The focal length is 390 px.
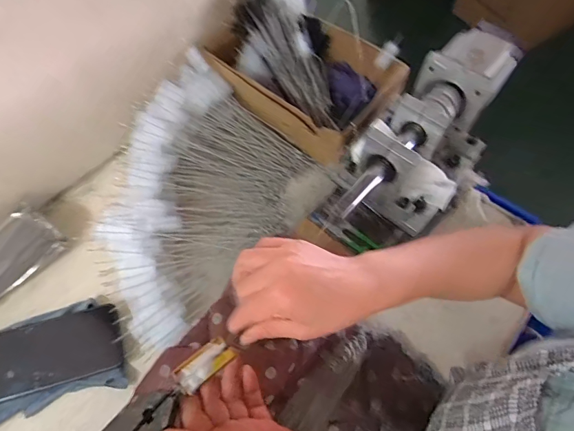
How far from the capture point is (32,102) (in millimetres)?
495

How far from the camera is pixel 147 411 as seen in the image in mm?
302

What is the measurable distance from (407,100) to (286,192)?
0.223 metres

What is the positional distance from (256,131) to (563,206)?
1.777 m

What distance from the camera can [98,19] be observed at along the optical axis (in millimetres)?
502

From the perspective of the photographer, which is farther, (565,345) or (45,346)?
(45,346)

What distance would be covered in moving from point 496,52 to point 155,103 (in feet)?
1.520

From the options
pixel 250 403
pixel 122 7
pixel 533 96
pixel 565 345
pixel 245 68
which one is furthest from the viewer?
pixel 533 96

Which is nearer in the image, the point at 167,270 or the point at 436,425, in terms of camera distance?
the point at 436,425

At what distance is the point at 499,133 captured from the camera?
1.723m

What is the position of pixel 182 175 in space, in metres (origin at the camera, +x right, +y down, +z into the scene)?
(-0.150, -0.058, 0.558)

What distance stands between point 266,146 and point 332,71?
0.579ft

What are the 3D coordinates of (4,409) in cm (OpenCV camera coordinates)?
(-32.0, 21.9, 43.9)

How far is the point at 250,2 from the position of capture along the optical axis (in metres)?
0.597

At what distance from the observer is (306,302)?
11.92 inches

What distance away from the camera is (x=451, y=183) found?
0.478 metres

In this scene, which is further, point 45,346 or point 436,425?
point 45,346

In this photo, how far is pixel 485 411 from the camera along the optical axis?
27.9 cm

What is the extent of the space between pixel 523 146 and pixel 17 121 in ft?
6.146

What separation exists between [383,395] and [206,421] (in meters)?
0.228

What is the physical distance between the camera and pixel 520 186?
178.0cm

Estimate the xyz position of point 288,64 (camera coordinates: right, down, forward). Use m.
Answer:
(0.002, -0.239, 0.613)

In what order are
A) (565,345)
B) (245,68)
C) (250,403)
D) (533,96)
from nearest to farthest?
(565,345) < (250,403) < (245,68) < (533,96)
